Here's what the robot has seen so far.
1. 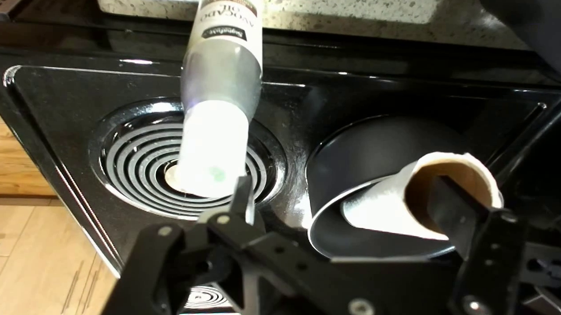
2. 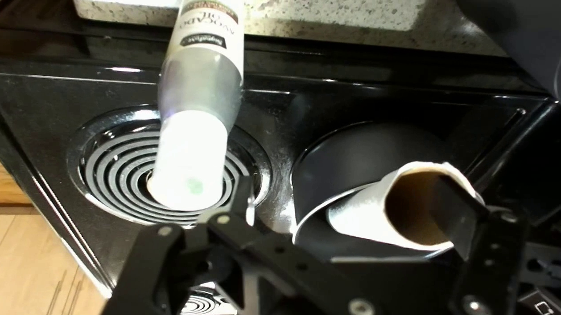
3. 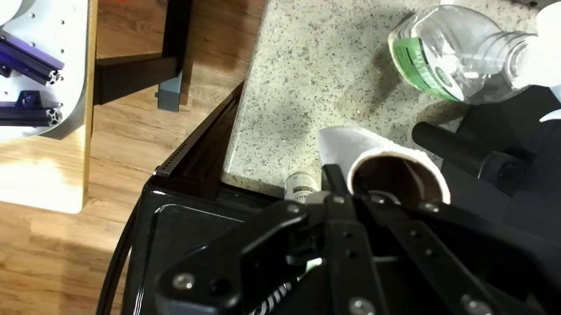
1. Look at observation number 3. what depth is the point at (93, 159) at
Close to 141.8 centimetres.
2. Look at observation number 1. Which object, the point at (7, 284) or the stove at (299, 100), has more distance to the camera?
The point at (7, 284) is more distant.
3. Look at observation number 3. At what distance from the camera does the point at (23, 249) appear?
I'd say 157.2 centimetres.
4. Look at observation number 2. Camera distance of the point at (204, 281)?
11.6 centimetres from the camera.
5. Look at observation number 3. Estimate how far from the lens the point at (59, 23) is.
47.0 centimetres or so.
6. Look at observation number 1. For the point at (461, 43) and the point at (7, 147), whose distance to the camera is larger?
I think the point at (7, 147).
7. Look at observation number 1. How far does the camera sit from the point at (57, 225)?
The depth is 185.9 centimetres.
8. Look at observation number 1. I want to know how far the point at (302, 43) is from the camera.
Somewhere near 32.5 centimetres.
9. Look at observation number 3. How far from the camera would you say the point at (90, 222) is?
Estimated at 152.3 centimetres.
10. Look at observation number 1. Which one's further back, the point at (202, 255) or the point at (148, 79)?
The point at (148, 79) sits farther back.
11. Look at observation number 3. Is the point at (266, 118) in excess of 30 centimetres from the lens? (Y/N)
Y
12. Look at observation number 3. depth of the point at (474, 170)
35.5 centimetres or so.
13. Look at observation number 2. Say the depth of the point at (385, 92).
Somewhere near 32.5 centimetres.
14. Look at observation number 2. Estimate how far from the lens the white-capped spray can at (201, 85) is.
Looks like 18.6 centimetres.
